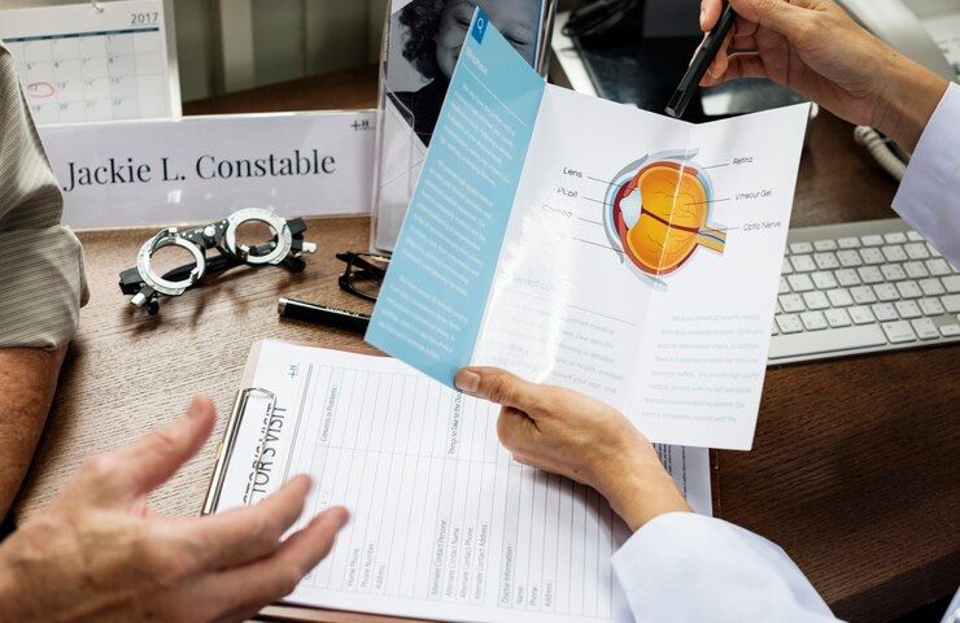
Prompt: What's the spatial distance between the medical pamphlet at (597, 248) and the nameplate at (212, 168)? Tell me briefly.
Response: Best guess: 34.2 cm.

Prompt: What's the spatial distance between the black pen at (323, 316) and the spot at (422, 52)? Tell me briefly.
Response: Best guess: 21.8 cm.

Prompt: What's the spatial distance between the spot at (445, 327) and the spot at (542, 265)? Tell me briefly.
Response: Best guess: 9.8 cm.

